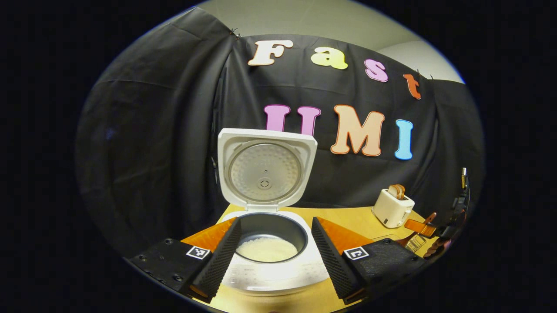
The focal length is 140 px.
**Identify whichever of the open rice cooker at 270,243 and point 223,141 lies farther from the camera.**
The open rice cooker at 270,243

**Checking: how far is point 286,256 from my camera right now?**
10.7 inches

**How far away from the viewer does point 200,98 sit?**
21.5 inches

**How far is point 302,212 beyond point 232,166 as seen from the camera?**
12.6 inches

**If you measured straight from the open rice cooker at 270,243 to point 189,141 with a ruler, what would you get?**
22.7 inches

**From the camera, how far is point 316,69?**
24.5 inches

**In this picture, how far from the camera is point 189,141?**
21.6 inches

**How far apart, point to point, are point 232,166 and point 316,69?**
29.7 inches

